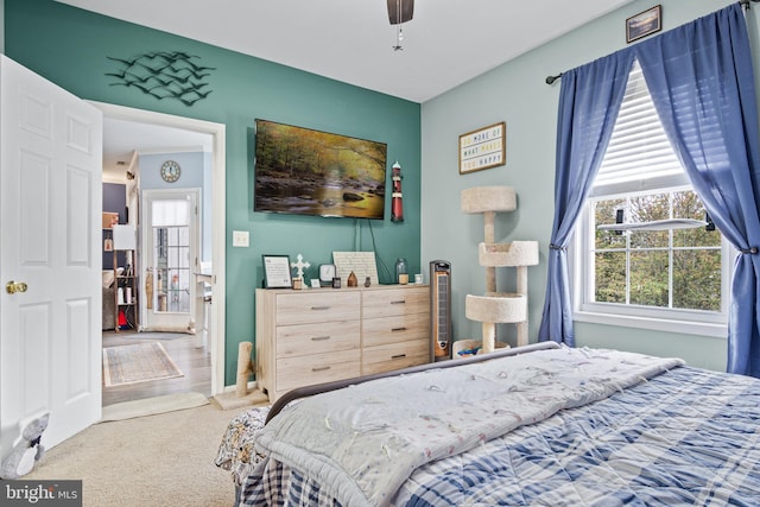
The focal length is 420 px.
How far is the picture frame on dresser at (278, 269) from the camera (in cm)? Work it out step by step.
Edges: (277, 254), (277, 288)
Actual size ≈ 27.7 cm
Size in pixels = 288 − 254 = 34 px
Depth = focal length × actual size / size in pixels = 420 × 27.7 / 34 = 342.2 cm
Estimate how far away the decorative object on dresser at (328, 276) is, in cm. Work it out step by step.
Edges: (326, 263), (326, 286)
Actual size ≈ 20.0 cm
Size in pixels = 286 − 263 = 23 px
Depth = focal length × actual size / size in pixels = 420 × 20.0 / 23 = 365.2 cm
